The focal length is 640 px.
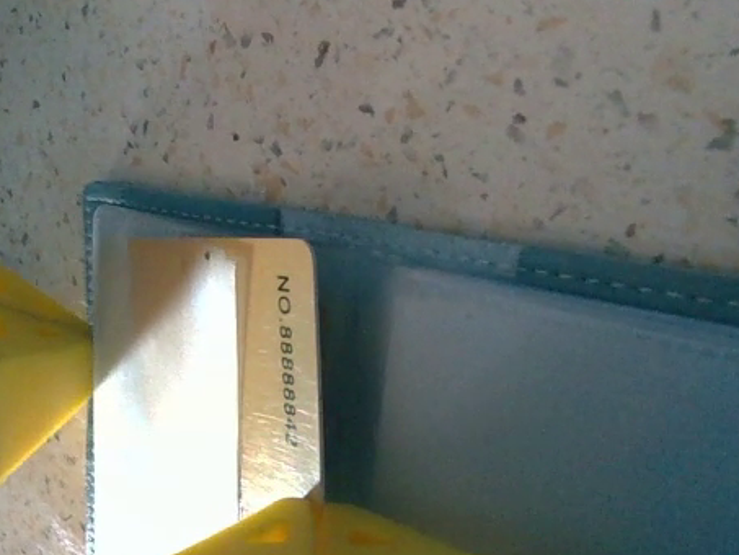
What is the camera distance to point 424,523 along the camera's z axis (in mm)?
101

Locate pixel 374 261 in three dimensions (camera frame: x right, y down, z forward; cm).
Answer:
(0.1, -0.2, 10.2)

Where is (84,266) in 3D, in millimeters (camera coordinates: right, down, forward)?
(-67, -3, 144)

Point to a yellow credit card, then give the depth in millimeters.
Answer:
(274, 374), 98 millimeters

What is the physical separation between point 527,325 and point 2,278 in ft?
0.372

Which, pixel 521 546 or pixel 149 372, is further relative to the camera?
pixel 149 372

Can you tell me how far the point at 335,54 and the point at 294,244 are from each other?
0.033 m

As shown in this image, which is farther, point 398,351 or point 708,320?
point 398,351

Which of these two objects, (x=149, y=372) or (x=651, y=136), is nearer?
(x=651, y=136)

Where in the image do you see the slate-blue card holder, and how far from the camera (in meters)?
[604,439], 0.086 meters

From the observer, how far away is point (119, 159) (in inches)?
5.32

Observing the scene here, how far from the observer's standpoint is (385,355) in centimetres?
10.2

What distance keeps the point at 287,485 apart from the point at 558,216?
2.21 inches

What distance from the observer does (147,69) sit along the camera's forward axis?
12.7 cm

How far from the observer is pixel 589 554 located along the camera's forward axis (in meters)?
0.089

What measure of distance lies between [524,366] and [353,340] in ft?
0.091

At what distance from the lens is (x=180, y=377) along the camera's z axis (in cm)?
11.5

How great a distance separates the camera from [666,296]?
8.1cm

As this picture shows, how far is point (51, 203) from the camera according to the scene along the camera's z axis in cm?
15.2
